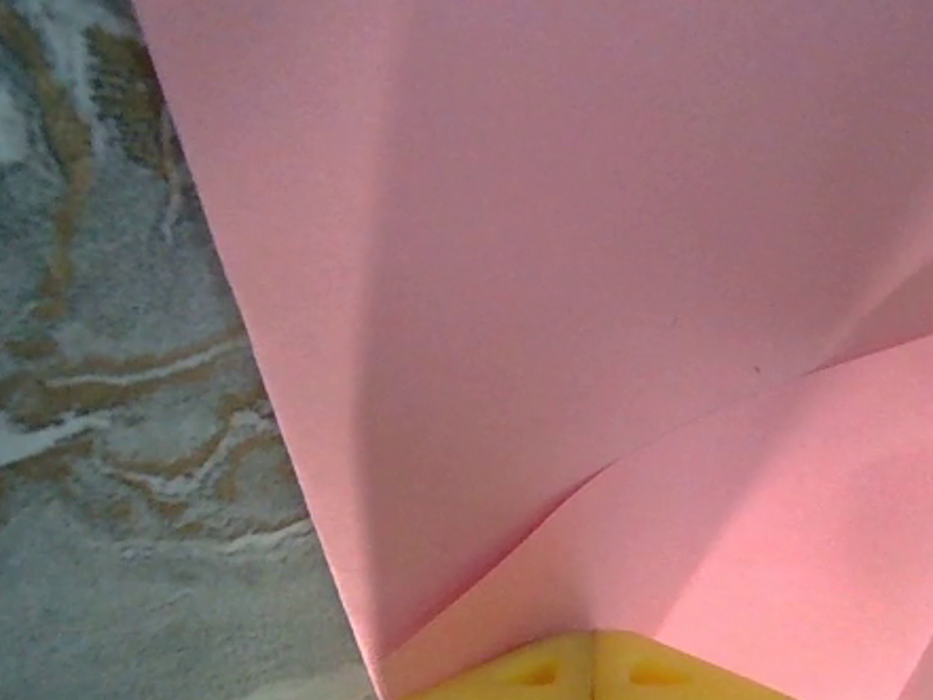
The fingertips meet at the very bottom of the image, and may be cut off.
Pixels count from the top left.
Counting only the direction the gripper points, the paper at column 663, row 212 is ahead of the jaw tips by 13 mm.
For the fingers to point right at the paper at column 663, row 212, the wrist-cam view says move up.
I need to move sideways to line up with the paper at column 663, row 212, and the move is 8 mm to the right.
